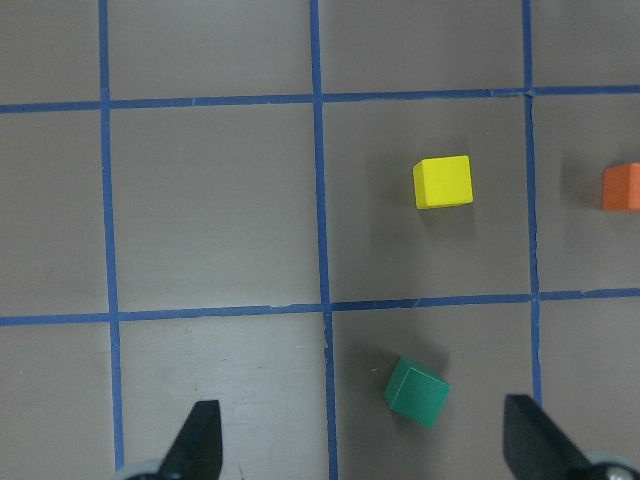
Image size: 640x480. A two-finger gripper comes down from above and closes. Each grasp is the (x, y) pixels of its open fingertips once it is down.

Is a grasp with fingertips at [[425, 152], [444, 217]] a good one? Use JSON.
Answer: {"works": true}

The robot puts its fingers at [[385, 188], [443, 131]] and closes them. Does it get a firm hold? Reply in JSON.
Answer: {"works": false, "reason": "slips"}

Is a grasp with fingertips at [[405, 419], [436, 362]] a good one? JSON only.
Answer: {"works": true}

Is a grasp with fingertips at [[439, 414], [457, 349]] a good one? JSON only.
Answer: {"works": false, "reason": "slips"}

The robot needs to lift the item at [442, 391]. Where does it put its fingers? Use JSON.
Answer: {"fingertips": [[375, 375], [450, 403]]}

